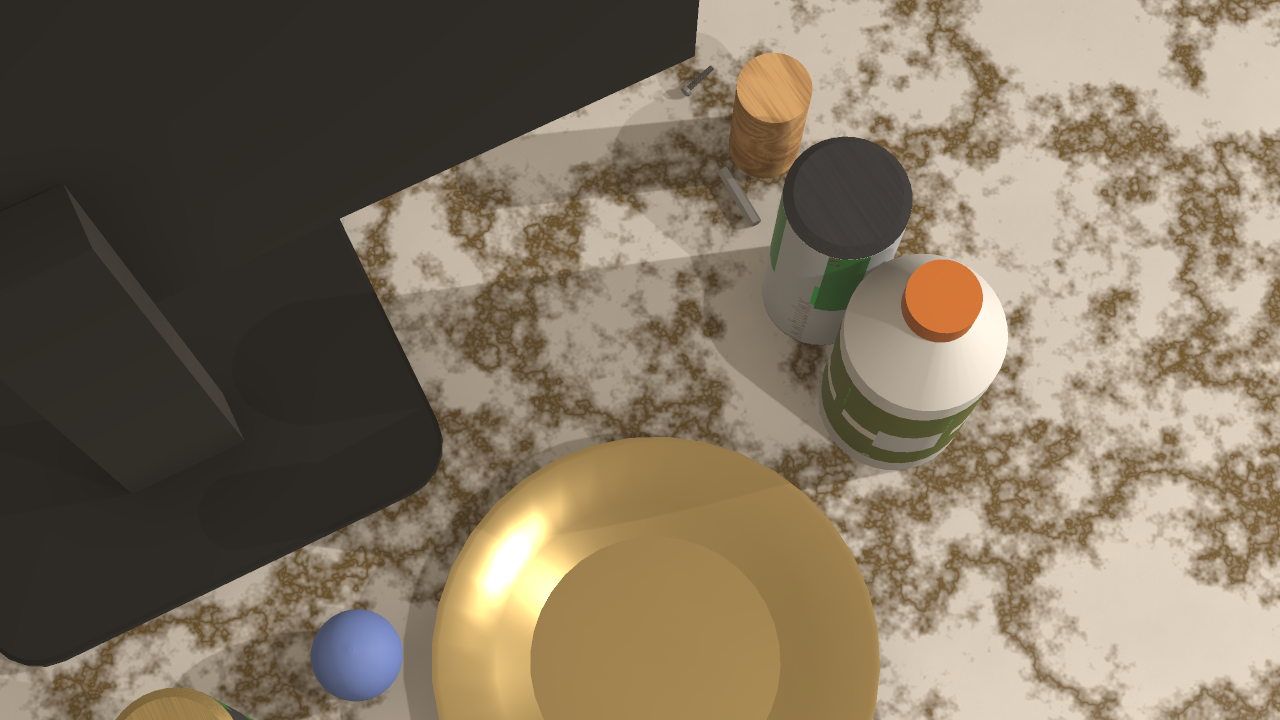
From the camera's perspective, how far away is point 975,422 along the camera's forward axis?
922 mm

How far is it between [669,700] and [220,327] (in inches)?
10.53

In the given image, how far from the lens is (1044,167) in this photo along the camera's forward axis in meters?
0.956

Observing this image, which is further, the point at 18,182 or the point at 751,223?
the point at 751,223

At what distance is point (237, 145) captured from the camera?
0.690m

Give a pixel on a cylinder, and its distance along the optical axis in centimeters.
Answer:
[769, 114], 88.8 centimeters

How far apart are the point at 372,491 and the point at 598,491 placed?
0.102 m

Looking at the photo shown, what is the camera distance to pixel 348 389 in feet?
2.996

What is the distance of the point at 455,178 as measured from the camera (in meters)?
0.952

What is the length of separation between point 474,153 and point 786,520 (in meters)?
0.223

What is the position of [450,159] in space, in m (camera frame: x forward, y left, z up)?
(0.791, 0.075, 0.079)

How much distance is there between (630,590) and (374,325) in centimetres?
17.0

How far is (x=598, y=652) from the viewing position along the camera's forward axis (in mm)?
888

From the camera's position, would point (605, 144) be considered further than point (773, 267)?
Yes

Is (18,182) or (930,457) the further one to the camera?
(930,457)

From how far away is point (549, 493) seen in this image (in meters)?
0.892

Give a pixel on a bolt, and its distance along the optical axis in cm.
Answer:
[695,82], 96.2 cm

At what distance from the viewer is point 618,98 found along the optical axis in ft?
3.162

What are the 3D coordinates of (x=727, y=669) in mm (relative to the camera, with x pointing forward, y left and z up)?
(886, -39, -137)
